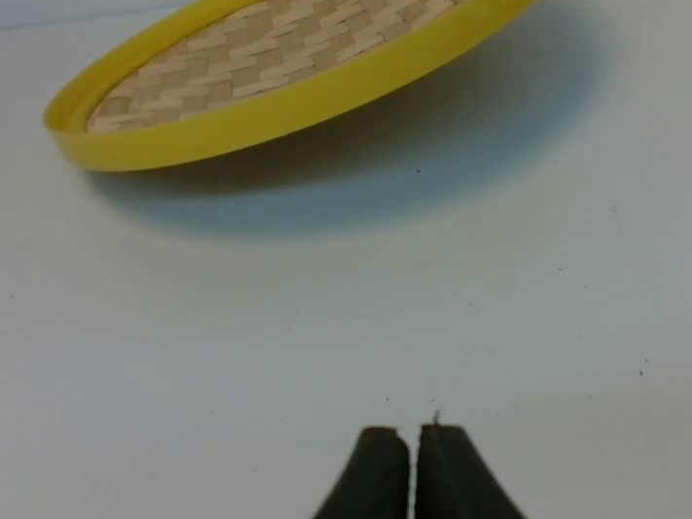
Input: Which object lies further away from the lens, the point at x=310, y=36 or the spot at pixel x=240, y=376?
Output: The point at x=310, y=36.
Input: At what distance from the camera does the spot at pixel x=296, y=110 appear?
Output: Roughly 33.2 centimetres.
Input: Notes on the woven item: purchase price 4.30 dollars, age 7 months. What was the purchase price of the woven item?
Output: Its purchase price was 4.30 dollars.
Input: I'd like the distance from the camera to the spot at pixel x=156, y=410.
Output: Roughly 31.2 centimetres.
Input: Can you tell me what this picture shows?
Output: A woven, tan item with a curved yellow rim appears against a pale, speckled surface, with two dark gripper tips at the bottom edge.
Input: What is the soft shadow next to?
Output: The yellow-rimmed woven item.
